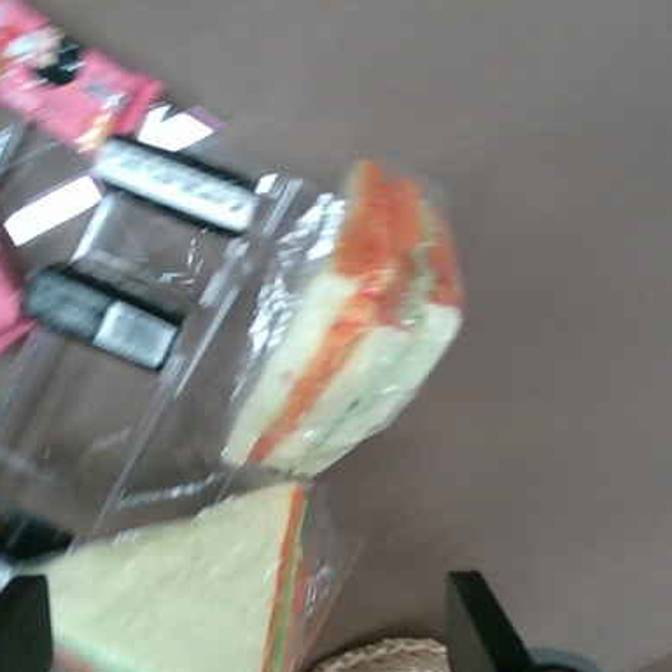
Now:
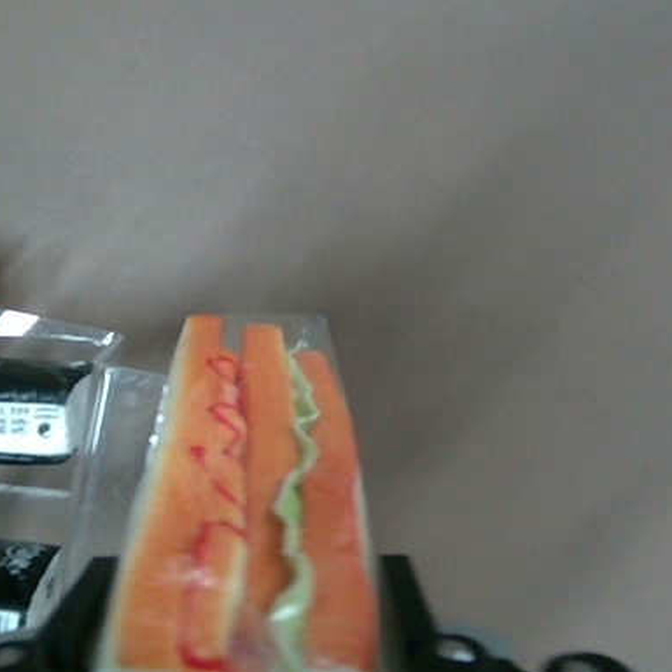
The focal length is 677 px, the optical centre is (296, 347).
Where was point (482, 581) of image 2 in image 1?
[457, 473]
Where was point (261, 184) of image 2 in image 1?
[391, 113]
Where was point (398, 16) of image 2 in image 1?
[532, 18]
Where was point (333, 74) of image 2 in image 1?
[471, 47]
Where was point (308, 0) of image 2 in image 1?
out of view
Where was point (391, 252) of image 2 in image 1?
[470, 196]
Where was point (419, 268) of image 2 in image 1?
[487, 215]
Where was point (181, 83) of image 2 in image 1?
[357, 17]
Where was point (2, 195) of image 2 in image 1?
[197, 58]
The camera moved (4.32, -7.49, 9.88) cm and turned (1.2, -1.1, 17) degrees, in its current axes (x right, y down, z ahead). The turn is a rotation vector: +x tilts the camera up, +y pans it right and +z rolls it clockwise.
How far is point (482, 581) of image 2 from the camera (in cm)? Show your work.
Match in image 1: (457, 473)
Lens distortion: small
Corrected for the turn = (457, 473) rotated by (-1.2, 1.1, -17) degrees = (503, 433)
Parallax in y = 433 − 581 = -148 px
Pixels from centre = 433 − 347 = 86 px
Depth = (focal length × move down − pixels from centre × move ahead) / parallax = (677 × (-7.49) − 86 × 9.88) / (-148) = (-5070.73 − 849.68) / (-148) = -5920.41 / (-148) = 40.0 cm
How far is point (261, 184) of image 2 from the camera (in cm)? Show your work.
Match in image 1: (391, 113)
Lens distortion: small
Corrected for the turn = (391, 113) rotated by (-1.2, 1.1, -17) degrees = (333, 109)
Parallax in y = 109 − 184 = -75 px
Pixels from centre = 109 − 347 = -238 px
Depth = (focal length × move down − pixels from centre × move ahead) / parallax = (677 × (-7.49) − (-238) × 9.88) / (-75) = (-5070.73 − (-2351.44)) / (-75) = -2719.29 / (-75) = 36.3 cm
